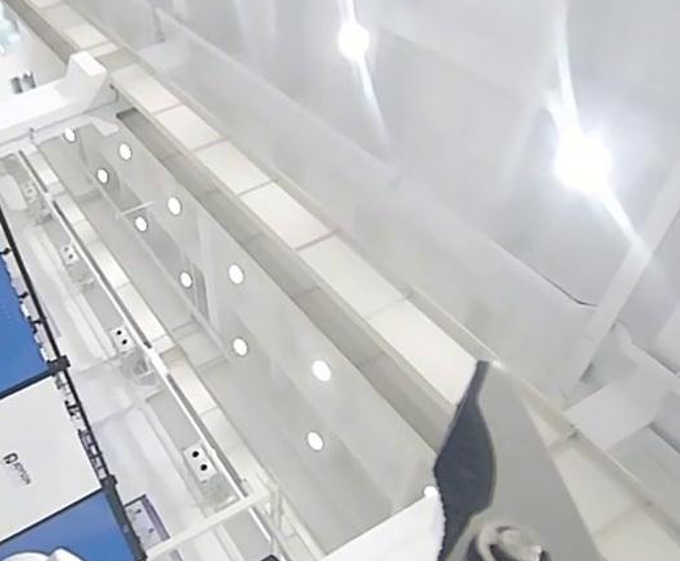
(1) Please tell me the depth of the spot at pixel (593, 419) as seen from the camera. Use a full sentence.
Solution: The z-distance from the camera to the spot at pixel (593, 419) is 546.7 cm.
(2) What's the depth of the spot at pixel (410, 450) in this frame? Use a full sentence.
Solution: Relative to the camera, the spot at pixel (410, 450) sits at a depth of 653.0 cm.
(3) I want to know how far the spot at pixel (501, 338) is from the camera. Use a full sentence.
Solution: The spot at pixel (501, 338) has a depth from the camera of 612.8 cm.
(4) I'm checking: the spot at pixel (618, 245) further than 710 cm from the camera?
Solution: no
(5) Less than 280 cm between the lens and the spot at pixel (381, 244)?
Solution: no
